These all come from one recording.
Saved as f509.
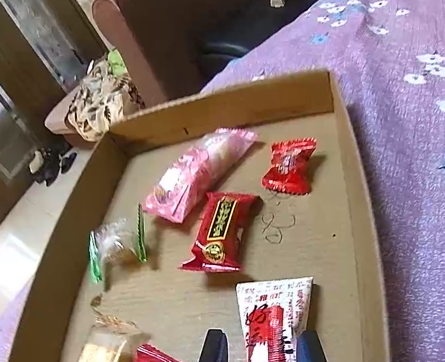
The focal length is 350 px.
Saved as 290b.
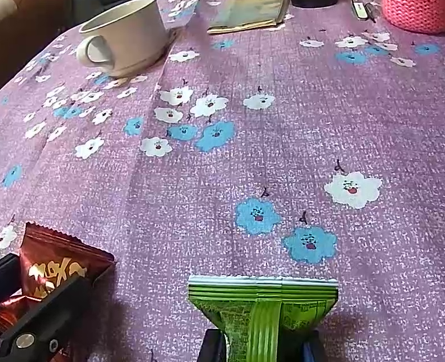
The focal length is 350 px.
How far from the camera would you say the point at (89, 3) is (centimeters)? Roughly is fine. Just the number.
141

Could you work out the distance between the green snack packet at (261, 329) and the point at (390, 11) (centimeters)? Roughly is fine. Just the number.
34

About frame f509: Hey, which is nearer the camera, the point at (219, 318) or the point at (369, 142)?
point at (219, 318)

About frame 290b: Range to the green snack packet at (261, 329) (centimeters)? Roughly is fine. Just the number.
10

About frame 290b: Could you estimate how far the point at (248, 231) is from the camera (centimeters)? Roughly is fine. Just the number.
16

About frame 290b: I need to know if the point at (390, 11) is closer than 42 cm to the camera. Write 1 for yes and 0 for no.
1

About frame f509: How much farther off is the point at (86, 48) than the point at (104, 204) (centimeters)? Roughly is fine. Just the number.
272

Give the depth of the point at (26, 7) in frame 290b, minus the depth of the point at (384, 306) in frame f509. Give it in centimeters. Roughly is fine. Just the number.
121

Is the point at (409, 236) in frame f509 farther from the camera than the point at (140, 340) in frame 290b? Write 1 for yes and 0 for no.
1

